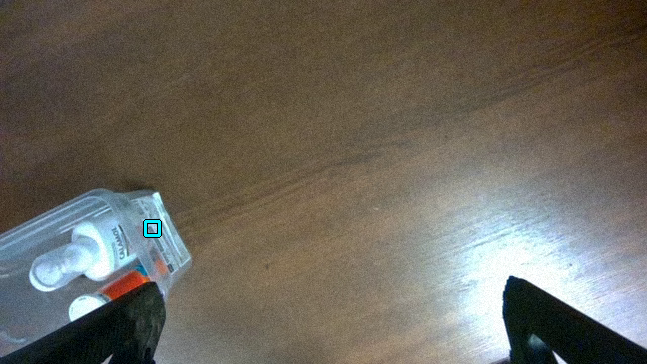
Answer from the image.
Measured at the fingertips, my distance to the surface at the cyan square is 12 in.
